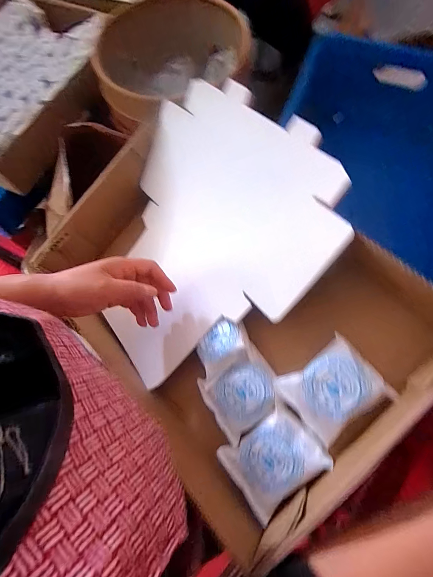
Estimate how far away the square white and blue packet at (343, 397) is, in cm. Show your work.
Opposite edges: (298, 416), (370, 364)
Physical size ≈ 9.6 cm
Size in the image = sqrt((370 - 298)^2 + (416 - 364)^2) = 89 px
Focal length ≈ 300 px
Depth = focal length * physical size / size in the image = 300 * 9.6 / 89 = 32.4 cm
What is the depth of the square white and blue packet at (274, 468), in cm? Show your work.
Opposite edges: (240, 490), (318, 440)
Physical size ≈ 10.0 cm
Size in the image = sqrt((318 - 240)^2 + (490 - 440)^2) = 93 px
Depth = focal length * physical size / size in the image = 300 * 10.0 / 93 = 32.3 cm
